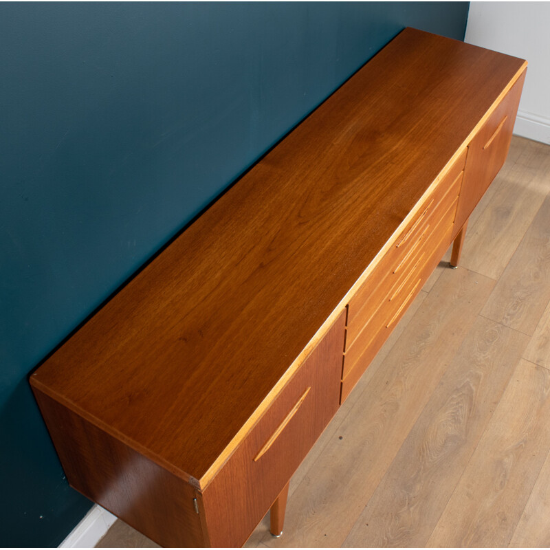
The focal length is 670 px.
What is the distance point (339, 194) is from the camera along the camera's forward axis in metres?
1.64

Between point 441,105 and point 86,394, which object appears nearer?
point 86,394

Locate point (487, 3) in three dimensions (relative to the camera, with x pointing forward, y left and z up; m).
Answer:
(2.71, -0.86, 1.10)

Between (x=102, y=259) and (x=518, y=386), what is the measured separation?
1320mm

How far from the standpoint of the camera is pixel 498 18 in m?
2.72

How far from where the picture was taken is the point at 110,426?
1.19m

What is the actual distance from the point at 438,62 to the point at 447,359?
3.08 feet

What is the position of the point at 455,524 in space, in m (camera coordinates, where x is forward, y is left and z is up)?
(1.73, -0.47, -0.64)

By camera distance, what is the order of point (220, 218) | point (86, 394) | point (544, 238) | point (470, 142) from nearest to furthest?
point (86, 394) → point (220, 218) → point (470, 142) → point (544, 238)

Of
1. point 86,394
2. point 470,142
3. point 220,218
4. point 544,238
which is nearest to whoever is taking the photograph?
point 86,394

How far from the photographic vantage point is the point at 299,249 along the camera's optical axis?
1.50 meters

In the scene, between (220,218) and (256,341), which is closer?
(256,341)

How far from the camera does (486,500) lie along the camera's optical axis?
1.77m

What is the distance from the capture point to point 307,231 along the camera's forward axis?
1.55 metres

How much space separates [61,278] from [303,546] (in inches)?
36.8

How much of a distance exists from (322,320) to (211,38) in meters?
0.63

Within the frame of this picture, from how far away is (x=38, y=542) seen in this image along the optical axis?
1507 millimetres

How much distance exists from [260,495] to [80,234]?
2.13ft

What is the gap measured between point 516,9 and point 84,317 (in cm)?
219

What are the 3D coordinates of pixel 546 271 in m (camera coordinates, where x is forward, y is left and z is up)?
(2.36, -0.95, 0.01)

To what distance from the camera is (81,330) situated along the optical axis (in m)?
1.35

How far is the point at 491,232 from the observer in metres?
2.49

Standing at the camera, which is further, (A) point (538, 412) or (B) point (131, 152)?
(A) point (538, 412)
